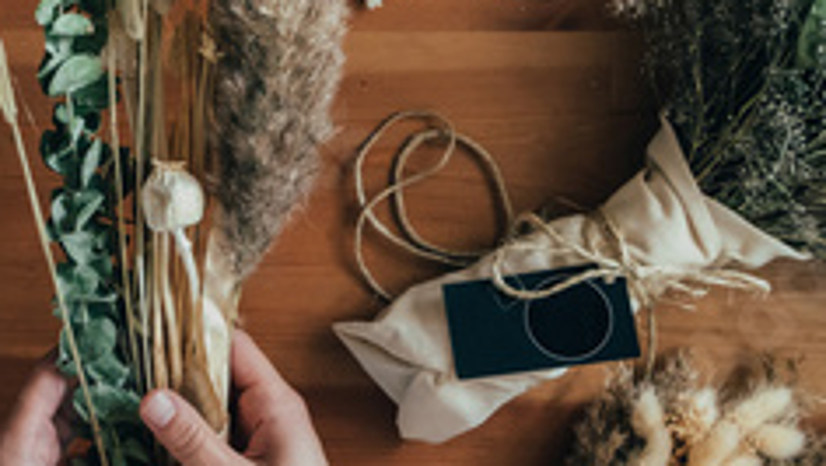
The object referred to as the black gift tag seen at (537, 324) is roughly 8.8 cm long.
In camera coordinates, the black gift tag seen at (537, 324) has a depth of 65.4 cm.
